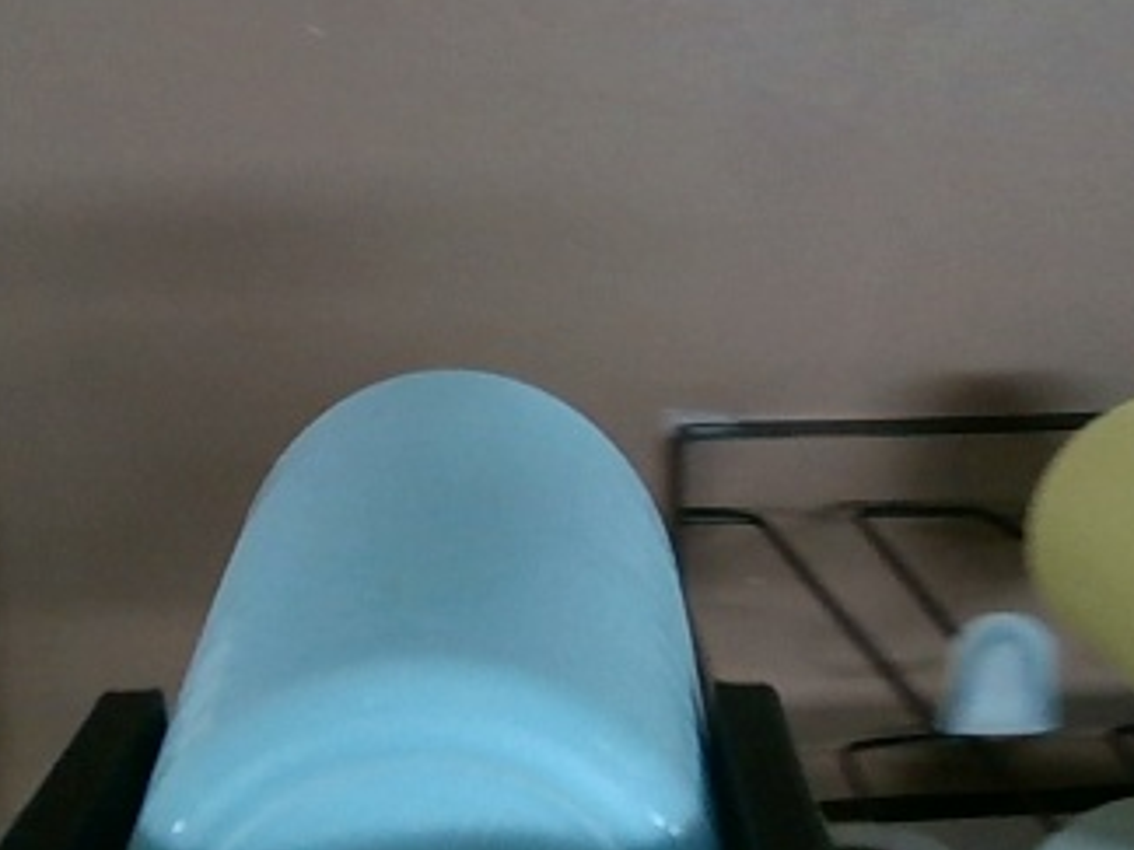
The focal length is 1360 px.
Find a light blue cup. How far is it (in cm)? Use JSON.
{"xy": [425, 837], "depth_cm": 11.4}
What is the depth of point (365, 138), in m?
0.403
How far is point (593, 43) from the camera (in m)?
0.403
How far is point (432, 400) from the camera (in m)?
0.192
